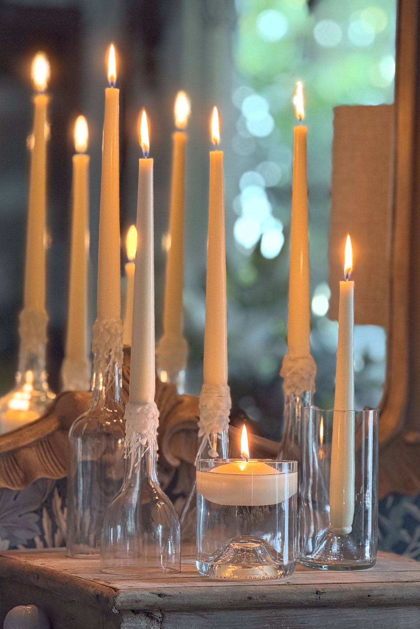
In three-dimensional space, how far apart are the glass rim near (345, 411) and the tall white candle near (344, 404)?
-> 0.8cm.
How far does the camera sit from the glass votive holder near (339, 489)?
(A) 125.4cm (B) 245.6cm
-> (A)
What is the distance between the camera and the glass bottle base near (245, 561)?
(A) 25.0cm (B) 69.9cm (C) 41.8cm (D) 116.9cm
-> (D)
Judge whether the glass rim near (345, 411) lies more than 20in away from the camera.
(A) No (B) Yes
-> (B)
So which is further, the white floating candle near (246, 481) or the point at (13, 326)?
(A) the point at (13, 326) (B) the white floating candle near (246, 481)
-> (A)
